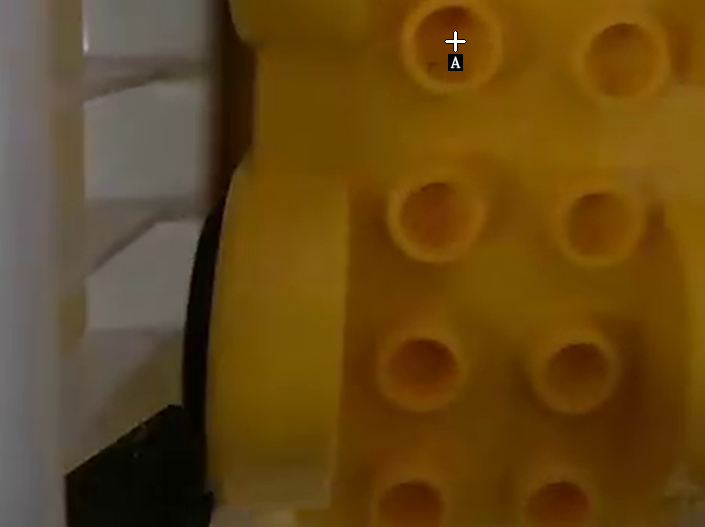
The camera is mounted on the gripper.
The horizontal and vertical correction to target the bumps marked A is 0.001 m left and 0.054 m up.
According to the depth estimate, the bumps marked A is 0.069 m from the camera.
